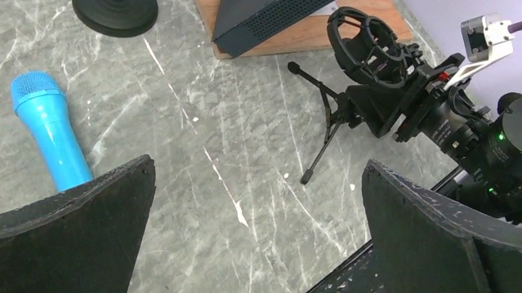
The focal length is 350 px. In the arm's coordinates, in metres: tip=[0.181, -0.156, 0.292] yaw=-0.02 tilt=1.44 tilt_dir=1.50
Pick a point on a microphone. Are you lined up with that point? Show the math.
Microphone: pixel (38, 99)
Spot straight below the gripper: (159, 263)
Offset right in the picture ≈ -0.151 m
Offset up in the picture ≈ 0.136 m
Picture right, in the arm's axes = (cos(yaw), sin(yaw)) = (cos(-0.02), sin(-0.02)) = (1.000, -0.020)
Picture up, in the arm's axes = (-sin(yaw), cos(yaw)) = (0.020, 1.000)
Move = offset right × picture right + offset up × picture up = -0.151 × (1.000, -0.020) + 0.136 × (0.020, 1.000) = (-0.148, 0.139) m
Goal = tip + move = (0.181, -0.156) + (-0.148, 0.139) = (0.033, -0.017) m
Length of the move = √((-0.148)² + 0.139²) = 0.203 m
Lined up (within 0.02 m)? 0.203 ≥ 0.02, so no
